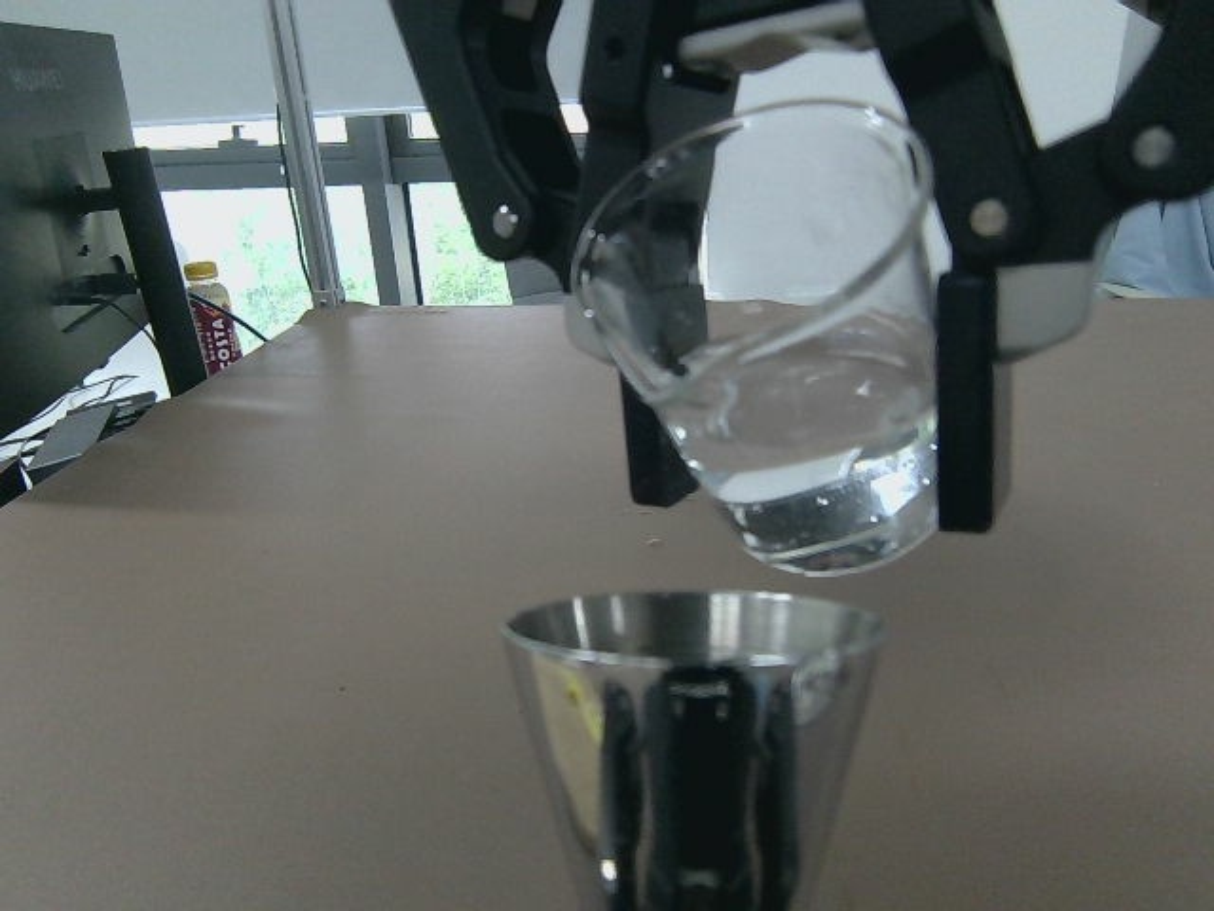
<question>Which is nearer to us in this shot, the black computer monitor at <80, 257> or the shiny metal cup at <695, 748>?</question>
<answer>shiny metal cup</answer>
